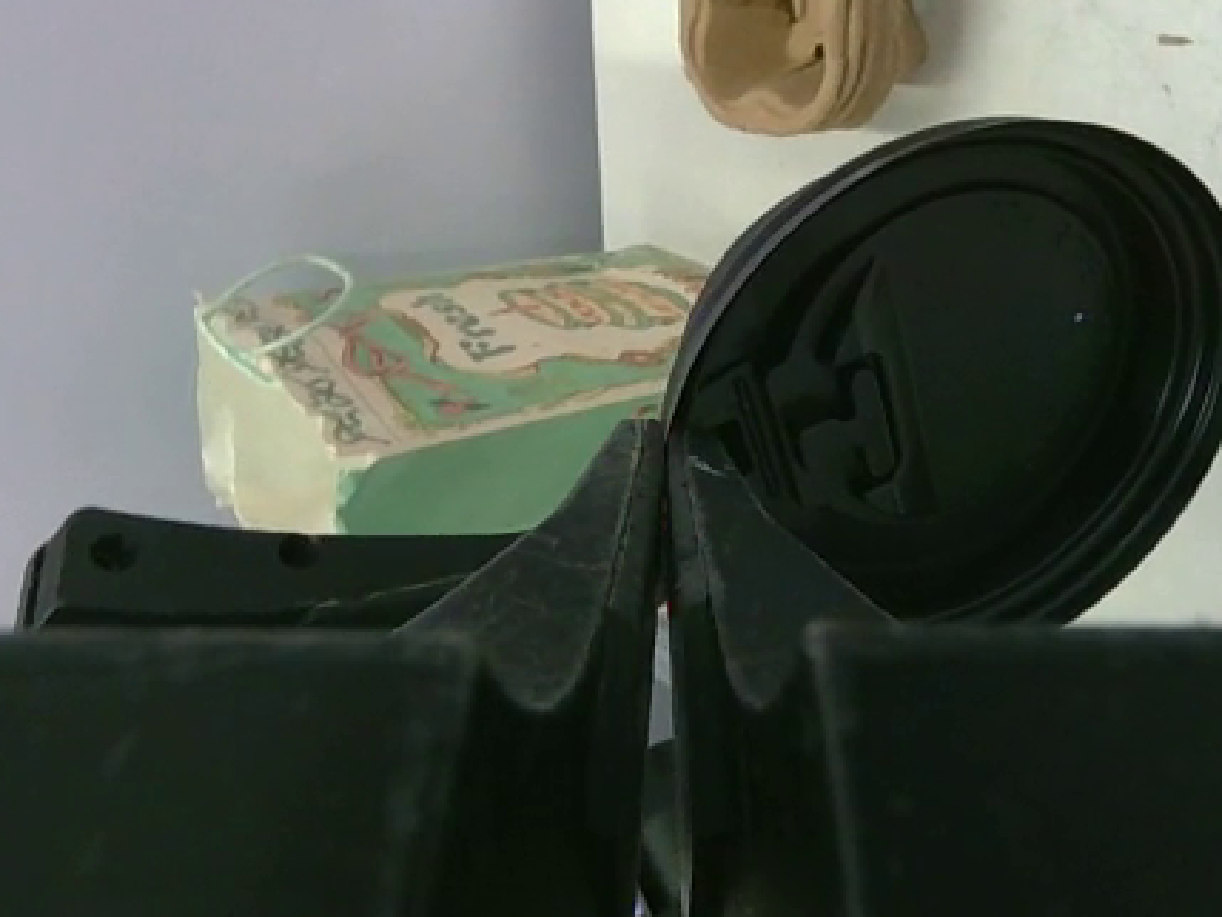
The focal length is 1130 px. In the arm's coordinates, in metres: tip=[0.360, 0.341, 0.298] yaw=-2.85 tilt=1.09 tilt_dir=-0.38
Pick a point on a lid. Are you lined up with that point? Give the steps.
Lid: pixel (964, 363)
Spot straight below the gripper: (787, 408)
Error right in the picture ≈ 0.008 m
Error up in the picture ≈ 0.004 m
Picture right, in the arm's axes = (cos(yaw), sin(yaw)) = (cos(-2.85), sin(-2.85)) = (-0.958, -0.287)
Picture up, in the arm's axes = (-sin(yaw), cos(yaw)) = (0.287, -0.958)
Move = error right · picture right + error up · picture up = 0.008 · (-0.958, -0.287) + 0.004 · (0.287, -0.958) = (-0.007, -0.006) m
Target = tip + move = (0.360, 0.341) + (-0.007, -0.006) = (0.353, 0.335) m
Distance to move = √((-0.007)² + (-0.006)²) = 0.009 m
Lined up (within 0.02 m)? 0.009 < 0.02, so yes
